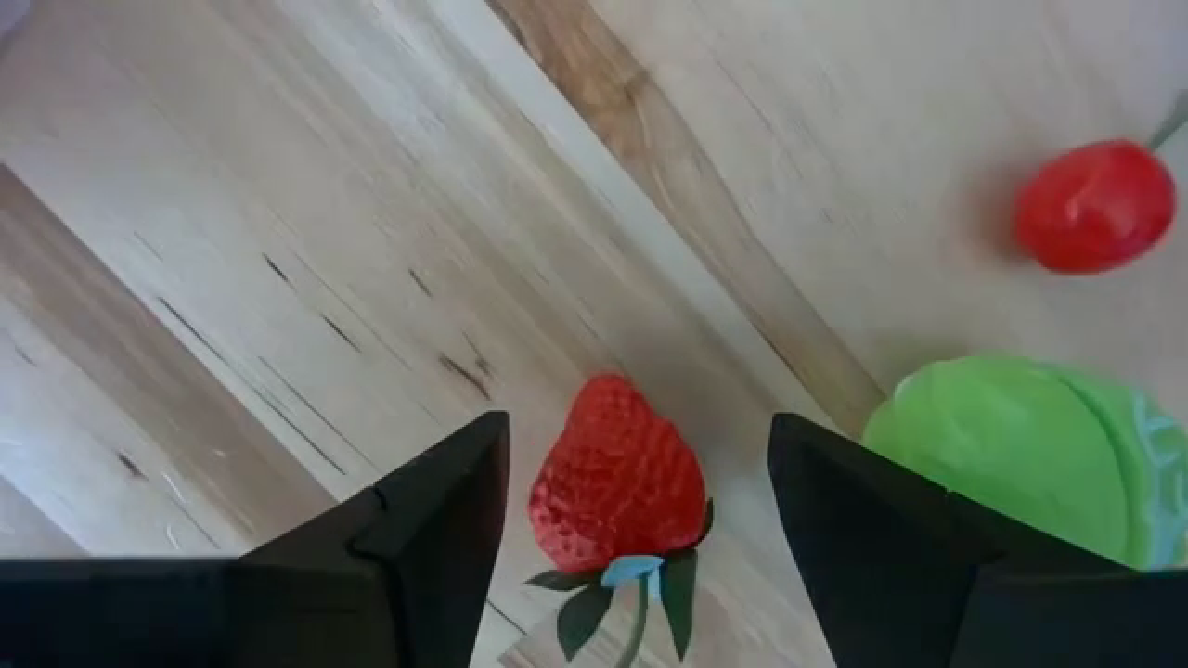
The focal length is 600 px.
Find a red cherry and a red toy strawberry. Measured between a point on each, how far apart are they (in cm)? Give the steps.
Red cherry: at (1092, 205), depth ≈ 10.5 cm
Red toy strawberry: at (613, 492), depth ≈ 9.6 cm
Gap in the image plane ≈ 9.8 cm
Depth gap = 10.5 − 9.6 = 0.9 cm
Distance = √(gap in the image plane² + depth gap²) = √(9.8² + 0.9²) = 9.8 cm
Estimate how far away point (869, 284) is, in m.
0.12
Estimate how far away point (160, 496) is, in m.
0.12
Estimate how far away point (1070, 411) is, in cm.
9.4
